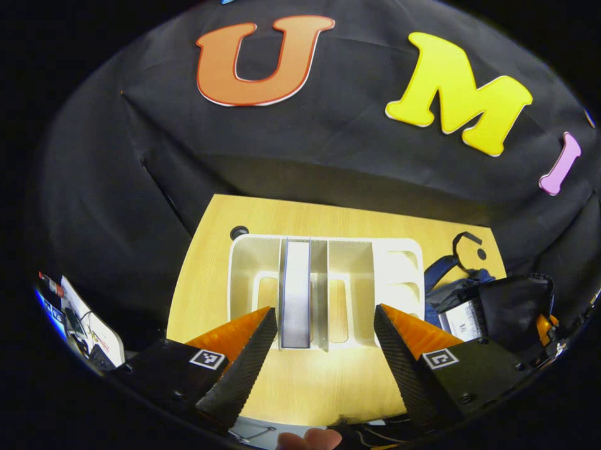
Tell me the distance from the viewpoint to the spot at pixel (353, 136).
14.8 in.
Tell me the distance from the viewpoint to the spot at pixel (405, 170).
16.6 in.
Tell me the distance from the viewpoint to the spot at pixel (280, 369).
11.9 in.
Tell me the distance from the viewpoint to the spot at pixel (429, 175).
16.3 in.
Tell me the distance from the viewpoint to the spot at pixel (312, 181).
20.1 in.
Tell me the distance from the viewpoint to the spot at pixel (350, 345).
13.4 in.
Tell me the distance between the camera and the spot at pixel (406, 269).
11.6 in.
